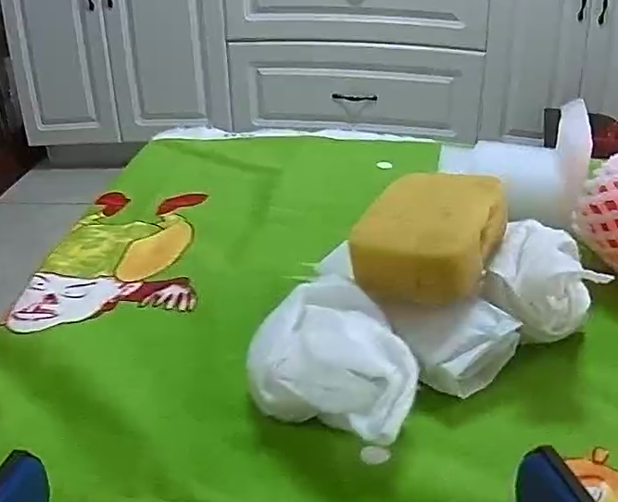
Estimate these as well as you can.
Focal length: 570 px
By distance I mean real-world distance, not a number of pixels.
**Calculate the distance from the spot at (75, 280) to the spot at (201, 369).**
approximately 10.0 cm

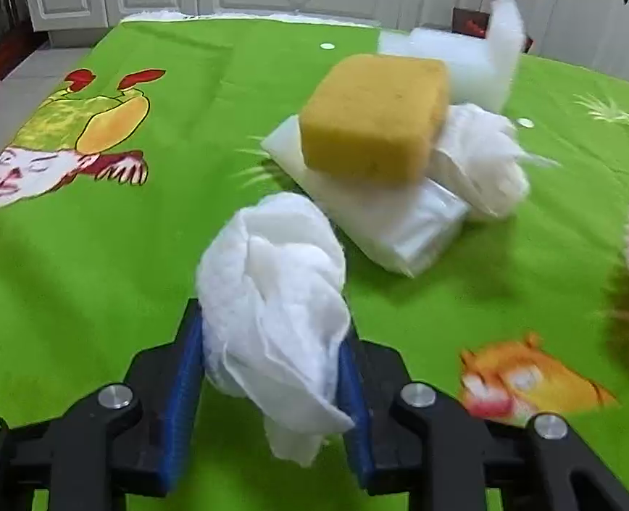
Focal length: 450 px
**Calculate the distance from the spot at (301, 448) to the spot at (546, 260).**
approximately 14.4 cm

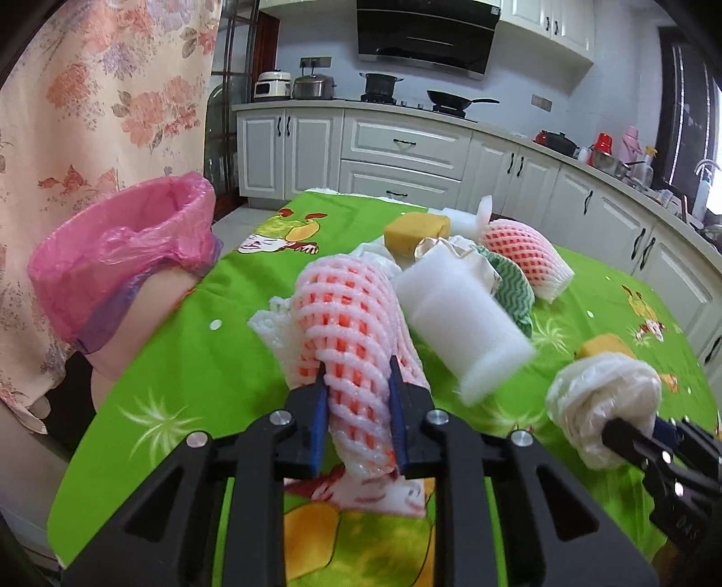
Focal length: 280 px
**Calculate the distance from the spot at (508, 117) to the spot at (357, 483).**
approximately 228.4 cm

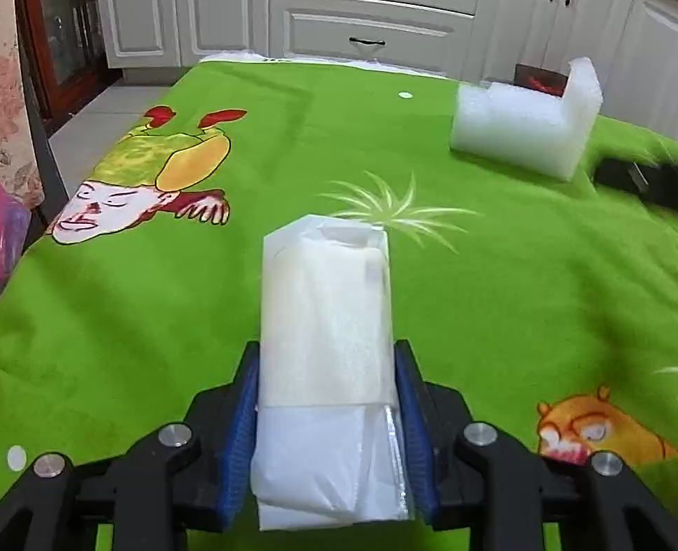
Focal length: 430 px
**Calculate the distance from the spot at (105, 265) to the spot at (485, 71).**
approximately 157.7 cm

